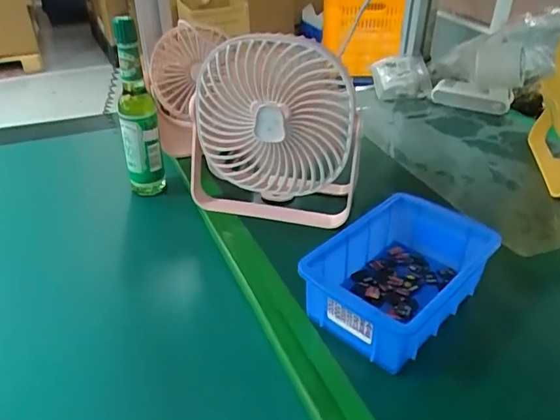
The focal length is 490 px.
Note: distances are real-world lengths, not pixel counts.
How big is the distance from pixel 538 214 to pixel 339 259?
0.256 meters

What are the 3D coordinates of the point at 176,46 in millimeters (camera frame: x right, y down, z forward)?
(-101, -160, 481)

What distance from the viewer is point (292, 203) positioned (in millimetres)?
512

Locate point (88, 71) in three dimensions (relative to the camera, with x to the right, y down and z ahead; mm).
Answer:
(-658, -476, 1694)

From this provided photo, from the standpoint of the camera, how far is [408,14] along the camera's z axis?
2.623 feet

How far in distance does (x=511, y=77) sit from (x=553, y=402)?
48.2 cm

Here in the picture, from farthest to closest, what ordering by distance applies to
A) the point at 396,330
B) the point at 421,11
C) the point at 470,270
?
the point at 421,11 > the point at 470,270 > the point at 396,330

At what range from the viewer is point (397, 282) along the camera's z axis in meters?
0.406

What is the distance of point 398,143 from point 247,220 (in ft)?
0.919

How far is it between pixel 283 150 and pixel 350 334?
0.627 ft

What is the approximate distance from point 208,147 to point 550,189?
1.188ft

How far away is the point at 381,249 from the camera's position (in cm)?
43.2

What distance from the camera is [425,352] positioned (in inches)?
13.88

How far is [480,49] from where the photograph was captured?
0.684 m

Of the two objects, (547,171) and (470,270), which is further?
(547,171)

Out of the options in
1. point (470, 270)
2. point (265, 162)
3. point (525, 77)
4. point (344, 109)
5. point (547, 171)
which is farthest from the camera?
point (525, 77)

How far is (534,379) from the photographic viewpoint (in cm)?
33.7

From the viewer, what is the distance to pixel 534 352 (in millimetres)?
361

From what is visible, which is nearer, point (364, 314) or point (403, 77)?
point (364, 314)

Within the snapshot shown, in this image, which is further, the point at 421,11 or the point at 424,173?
the point at 421,11

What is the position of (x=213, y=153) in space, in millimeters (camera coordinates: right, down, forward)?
(-66, -56, 489)

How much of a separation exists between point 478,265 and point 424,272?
0.060 m

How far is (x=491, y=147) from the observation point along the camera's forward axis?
61.1cm
